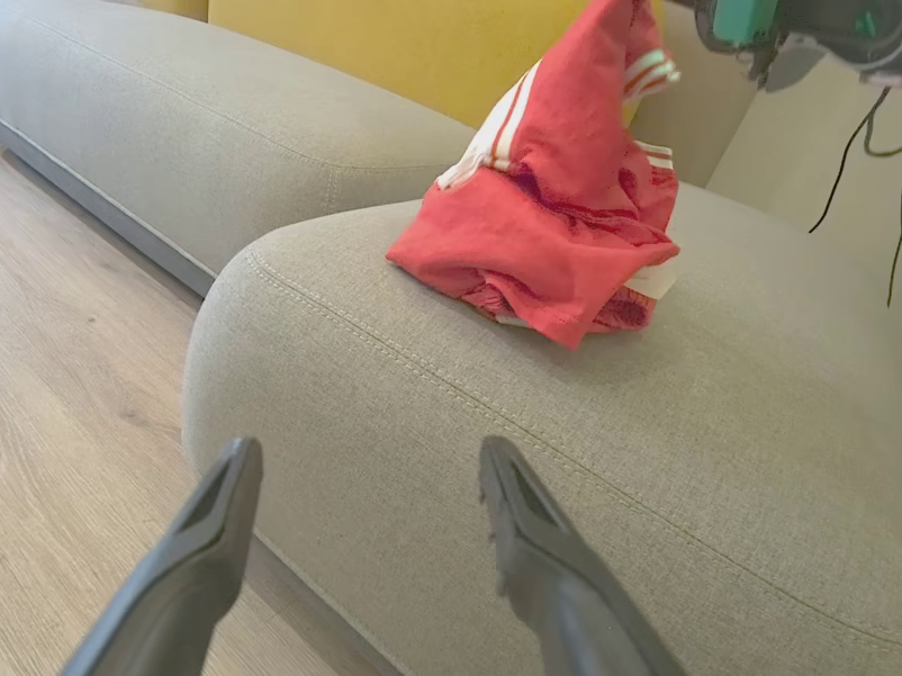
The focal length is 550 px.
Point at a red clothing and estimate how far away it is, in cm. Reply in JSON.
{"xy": [557, 243], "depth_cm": 32.0}
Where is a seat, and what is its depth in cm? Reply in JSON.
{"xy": [568, 471], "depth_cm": 31.1}
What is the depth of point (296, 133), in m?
0.733
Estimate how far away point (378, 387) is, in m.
0.361
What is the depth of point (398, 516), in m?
0.368
